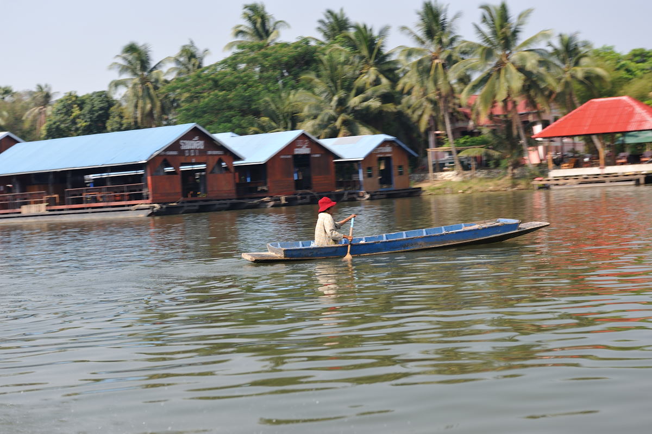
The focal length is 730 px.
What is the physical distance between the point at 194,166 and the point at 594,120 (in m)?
23.9

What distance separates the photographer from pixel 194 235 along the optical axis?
23.5m

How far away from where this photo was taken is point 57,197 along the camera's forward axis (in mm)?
43250

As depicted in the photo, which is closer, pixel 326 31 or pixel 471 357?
pixel 471 357

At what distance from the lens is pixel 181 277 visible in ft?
44.0

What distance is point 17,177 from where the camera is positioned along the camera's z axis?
1778 inches

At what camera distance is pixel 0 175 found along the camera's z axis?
4319cm

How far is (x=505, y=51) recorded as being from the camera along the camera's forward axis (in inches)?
1807

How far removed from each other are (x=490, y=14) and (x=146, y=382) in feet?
143

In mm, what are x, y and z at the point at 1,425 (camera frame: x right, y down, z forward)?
(-2388, 1531, 5367)

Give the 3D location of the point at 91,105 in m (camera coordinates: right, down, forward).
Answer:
(-21.24, -10.07, 66.00)

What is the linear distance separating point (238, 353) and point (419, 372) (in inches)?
77.4

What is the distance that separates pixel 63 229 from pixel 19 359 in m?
25.4

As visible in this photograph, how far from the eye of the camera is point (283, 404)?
17.6ft

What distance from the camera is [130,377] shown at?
6.45 metres

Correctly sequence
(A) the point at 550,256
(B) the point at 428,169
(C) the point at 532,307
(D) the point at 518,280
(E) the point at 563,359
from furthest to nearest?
(B) the point at 428,169
(A) the point at 550,256
(D) the point at 518,280
(C) the point at 532,307
(E) the point at 563,359

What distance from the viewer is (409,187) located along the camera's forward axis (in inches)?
1986

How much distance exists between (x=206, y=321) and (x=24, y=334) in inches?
86.9

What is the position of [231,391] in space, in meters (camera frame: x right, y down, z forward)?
(-0.75, 1.39, 5.79)

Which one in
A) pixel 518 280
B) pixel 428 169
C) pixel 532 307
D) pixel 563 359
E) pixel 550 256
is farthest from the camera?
pixel 428 169

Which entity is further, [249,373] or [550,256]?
[550,256]

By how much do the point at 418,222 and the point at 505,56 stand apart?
25467 mm

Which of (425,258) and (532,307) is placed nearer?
(532,307)
